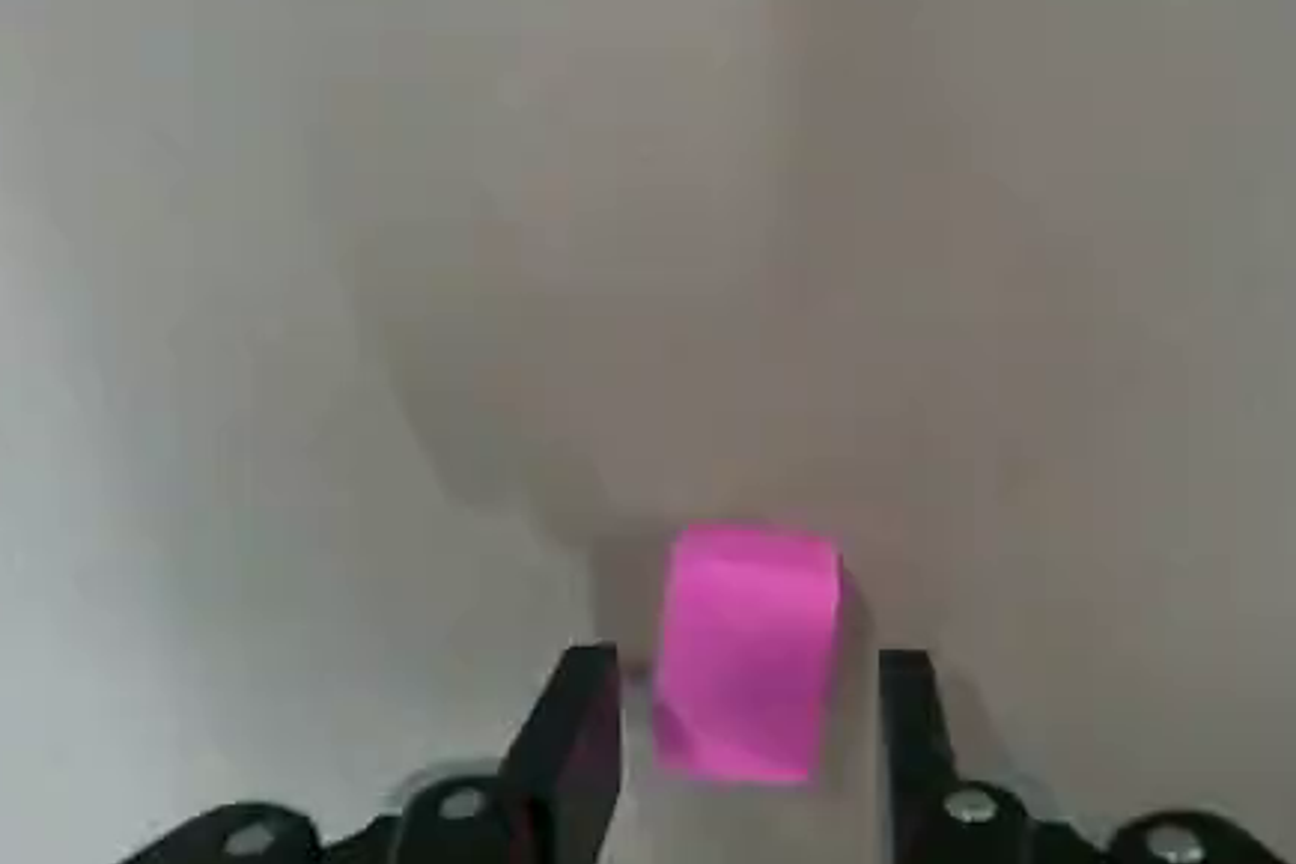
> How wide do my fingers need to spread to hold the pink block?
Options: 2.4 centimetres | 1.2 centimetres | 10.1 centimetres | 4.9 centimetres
2.4 centimetres
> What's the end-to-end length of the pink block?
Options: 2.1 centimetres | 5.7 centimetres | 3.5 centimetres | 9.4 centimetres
3.5 centimetres
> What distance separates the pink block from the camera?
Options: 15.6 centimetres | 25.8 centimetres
15.6 centimetres
